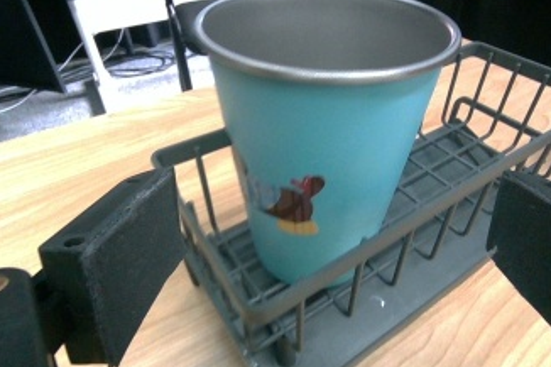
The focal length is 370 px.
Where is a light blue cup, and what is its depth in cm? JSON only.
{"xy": [328, 54], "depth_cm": 16.3}
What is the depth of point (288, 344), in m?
0.163
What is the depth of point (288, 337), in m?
0.161
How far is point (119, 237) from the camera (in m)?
0.068
